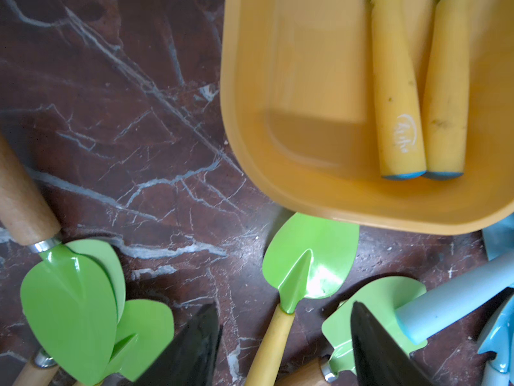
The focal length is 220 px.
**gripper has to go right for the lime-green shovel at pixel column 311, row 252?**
yes

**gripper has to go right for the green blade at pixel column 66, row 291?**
no

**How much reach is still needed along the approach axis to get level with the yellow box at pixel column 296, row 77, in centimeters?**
approximately 10.1cm

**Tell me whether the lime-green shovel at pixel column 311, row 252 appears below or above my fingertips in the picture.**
above

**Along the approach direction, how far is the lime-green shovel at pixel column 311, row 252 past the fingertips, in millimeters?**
approximately 72mm

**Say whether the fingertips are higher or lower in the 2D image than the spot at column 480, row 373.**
higher

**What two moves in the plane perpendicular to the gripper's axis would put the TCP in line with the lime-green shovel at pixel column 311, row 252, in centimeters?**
right: 2.2cm, then down: 3.1cm

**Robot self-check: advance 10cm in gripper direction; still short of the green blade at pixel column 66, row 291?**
no

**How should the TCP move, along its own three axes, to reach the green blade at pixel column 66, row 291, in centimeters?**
left: 17.4cm, then down: 5.7cm, then forward: 5.8cm

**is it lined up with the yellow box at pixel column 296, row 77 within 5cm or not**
no

